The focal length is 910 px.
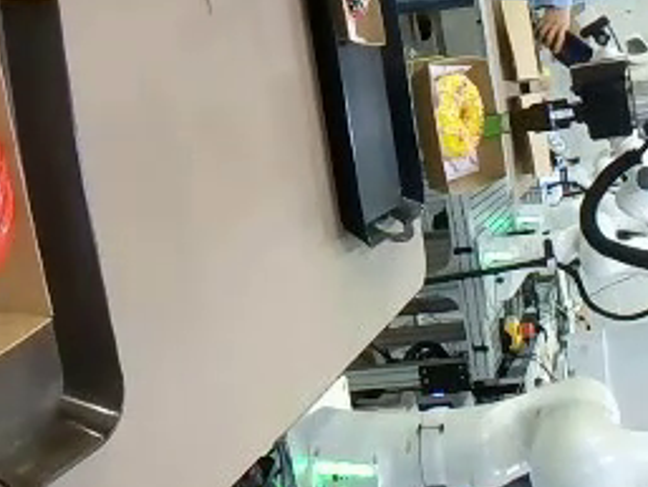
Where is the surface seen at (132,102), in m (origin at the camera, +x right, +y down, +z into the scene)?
(-0.126, -0.091, 0.583)

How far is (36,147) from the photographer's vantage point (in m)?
0.466

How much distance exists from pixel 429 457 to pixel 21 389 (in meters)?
0.751

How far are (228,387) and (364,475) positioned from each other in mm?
497

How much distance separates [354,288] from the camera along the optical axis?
96.1 centimetres

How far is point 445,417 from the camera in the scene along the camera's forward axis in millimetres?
1152

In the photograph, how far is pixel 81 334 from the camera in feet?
1.570

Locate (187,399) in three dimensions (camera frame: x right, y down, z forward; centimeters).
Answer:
(-9.3, 10.5, 60.6)

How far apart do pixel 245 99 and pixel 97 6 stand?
219mm

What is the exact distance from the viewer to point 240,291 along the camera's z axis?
0.704 meters

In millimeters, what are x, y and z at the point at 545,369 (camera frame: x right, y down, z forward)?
(719, 414, 2896)

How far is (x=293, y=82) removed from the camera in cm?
86.3

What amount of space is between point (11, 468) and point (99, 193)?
18.5 cm

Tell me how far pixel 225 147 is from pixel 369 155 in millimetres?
353

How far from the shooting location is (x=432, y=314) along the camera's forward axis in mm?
2707

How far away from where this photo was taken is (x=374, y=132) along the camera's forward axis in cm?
107.9

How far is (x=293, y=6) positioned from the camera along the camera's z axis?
0.878 m
